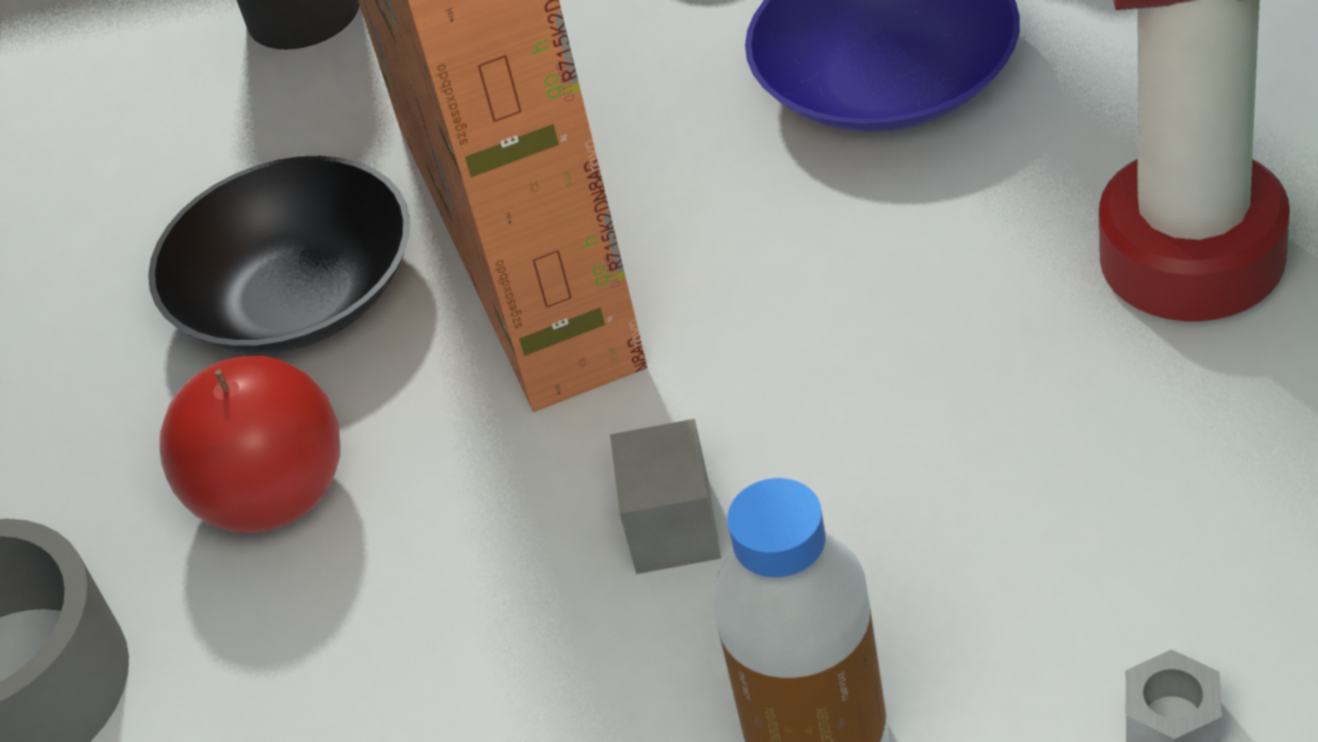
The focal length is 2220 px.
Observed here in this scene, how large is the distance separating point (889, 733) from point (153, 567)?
312 mm

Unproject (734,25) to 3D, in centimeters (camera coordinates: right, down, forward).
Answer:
(3.7, -16.8, 107.9)

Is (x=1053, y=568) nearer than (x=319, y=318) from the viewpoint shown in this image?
Yes

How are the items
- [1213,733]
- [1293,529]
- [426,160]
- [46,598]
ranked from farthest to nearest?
[426,160]
[46,598]
[1293,529]
[1213,733]

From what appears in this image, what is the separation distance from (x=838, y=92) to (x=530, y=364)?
22.1 centimetres

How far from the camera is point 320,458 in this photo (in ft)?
2.88

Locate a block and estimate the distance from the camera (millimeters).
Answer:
(665, 496), 835 millimeters

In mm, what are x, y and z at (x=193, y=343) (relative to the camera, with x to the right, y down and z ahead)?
(-207, -12, 988)

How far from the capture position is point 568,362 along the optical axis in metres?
0.91

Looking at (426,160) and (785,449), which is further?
(426,160)

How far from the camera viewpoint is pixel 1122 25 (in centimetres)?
103.3

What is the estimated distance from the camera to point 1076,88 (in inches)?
39.71

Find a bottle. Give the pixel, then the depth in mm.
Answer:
[796, 623], 709 mm

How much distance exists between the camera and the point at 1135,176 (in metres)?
0.92

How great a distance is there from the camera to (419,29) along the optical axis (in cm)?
77.8

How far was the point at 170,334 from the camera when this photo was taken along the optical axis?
0.99 meters

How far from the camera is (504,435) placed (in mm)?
921

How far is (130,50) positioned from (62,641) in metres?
0.42

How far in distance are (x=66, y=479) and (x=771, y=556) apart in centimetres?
38.2
